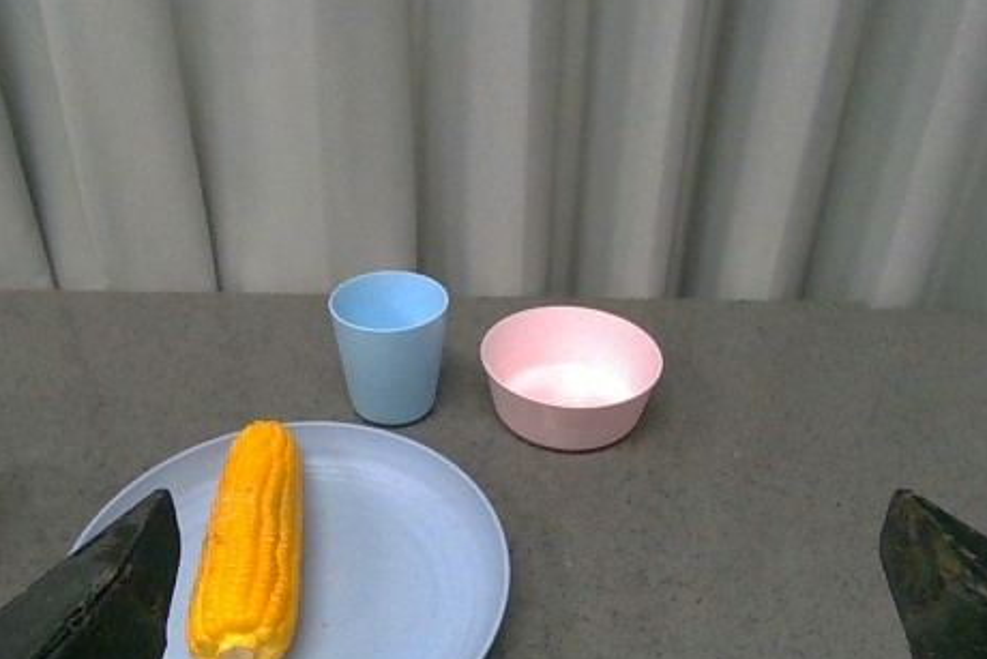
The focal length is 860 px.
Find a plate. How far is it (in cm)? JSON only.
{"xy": [406, 550], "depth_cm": 46.7}
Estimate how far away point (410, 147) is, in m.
0.683
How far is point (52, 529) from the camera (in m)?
0.491
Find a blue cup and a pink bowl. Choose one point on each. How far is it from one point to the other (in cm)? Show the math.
Blue cup: at (391, 310), depth ≈ 58.9 cm
Pink bowl: at (573, 372), depth ≈ 61.5 cm
Difference in the image plane ≈ 13.7 cm
Depth difference = 61.5 - 58.9 = 2.6 cm
Distance = √(difference in the image plane² + depth difference²) = √(13.7² + 2.6²) = 13.9 cm
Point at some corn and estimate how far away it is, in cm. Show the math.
Position in the image: (243, 604)
Opposite edges: (205, 540), (302, 559)
Span in pixels = √((302 - 205)² + (559 - 540)²) = 99 px
Real span ≈ 4.8 cm
Depth = focal length · real span / span in pixels = 860 · 4.8 / 99 = 41.7 cm
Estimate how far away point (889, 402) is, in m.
0.595
